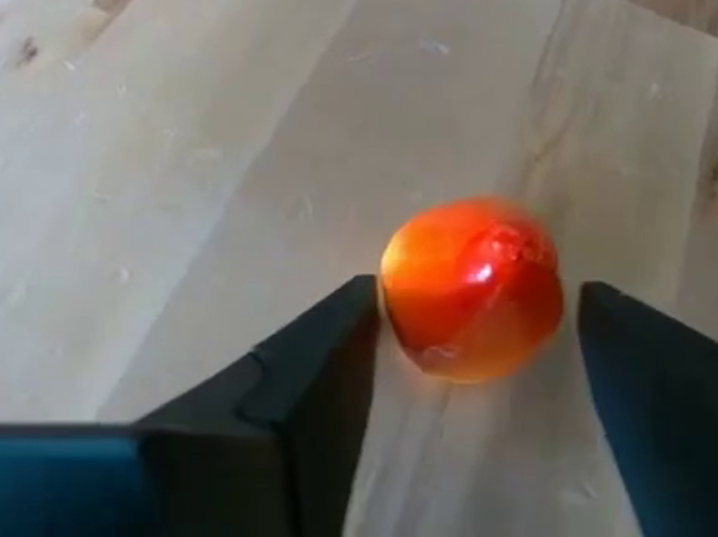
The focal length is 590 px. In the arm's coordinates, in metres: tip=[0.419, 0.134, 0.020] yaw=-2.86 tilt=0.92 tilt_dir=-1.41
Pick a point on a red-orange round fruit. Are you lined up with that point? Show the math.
Red-orange round fruit: at (472, 285)
Where the gripper would land if it went straight down: (480, 316)
Offset right in the picture: about -0.005 m
Offset up in the picture: about -0.002 m
Picture right, in the arm's axes = (cos(yaw), sin(yaw)) = (cos(-2.86), sin(-2.86)) = (-0.961, -0.278)
Picture up, in the arm's axes = (-sin(yaw), cos(yaw)) = (0.278, -0.961)
Move = offset right * picture right + offset up * picture up = -0.005 * (-0.961, -0.278) + (-0.002) * (0.278, -0.961) = (0.004, 0.003) m
New position = tip + move = (0.419, 0.134) + (0.004, 0.003) = (0.423, 0.137) m
Distance to move = sqrt(0.004^2 + 0.003^2) = 0.005 m
Lined up (within 0.02 m)? 0.005 < 0.02, so yes
